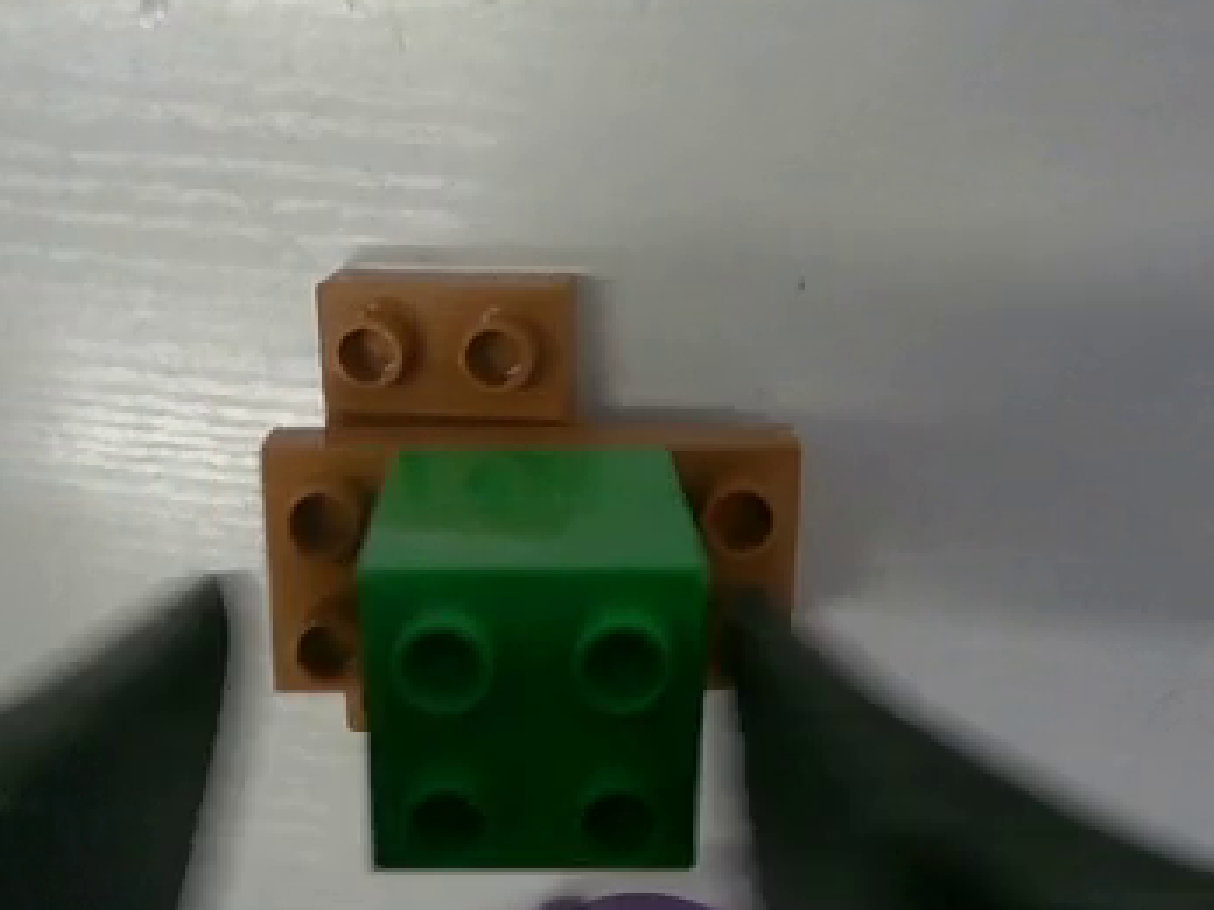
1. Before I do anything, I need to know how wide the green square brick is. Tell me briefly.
The span of the green square brick from edge to edge is 3.2 cm.
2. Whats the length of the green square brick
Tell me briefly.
The longest visible dimension of the green square brick is 4.5 cm.
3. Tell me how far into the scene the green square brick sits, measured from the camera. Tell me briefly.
The distance from the camera to the green square brick is 12.7 cm.
